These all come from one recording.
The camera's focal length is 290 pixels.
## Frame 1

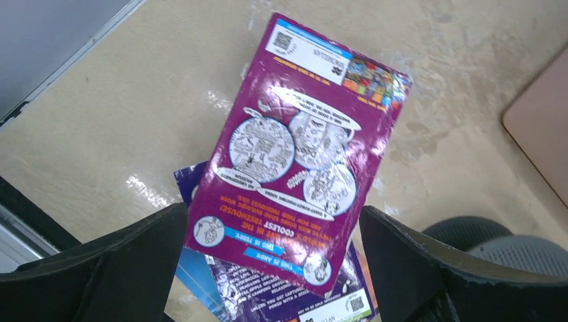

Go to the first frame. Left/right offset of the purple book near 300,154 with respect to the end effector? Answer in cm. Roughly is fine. right: 2 centimeters
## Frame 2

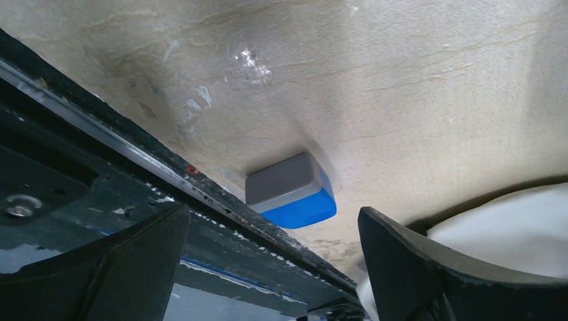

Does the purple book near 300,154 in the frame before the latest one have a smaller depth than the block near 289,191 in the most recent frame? no
